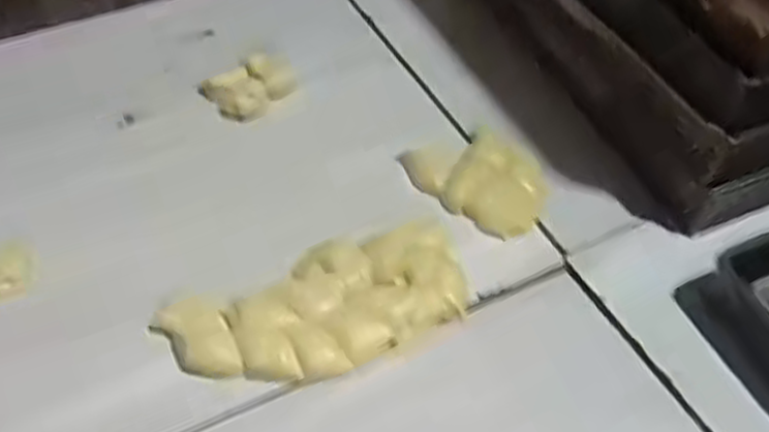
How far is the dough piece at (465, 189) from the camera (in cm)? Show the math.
Opposite edges: (401, 155), (530, 230)
True span ≈ 13.4 cm
Apparent span = √((530 - 401)² + (230 - 155)²) = 149 px
Focal length ≈ 810 px
Depth = focal length × true span / apparent span = 810 × 13.4 / 149 = 72.8 cm
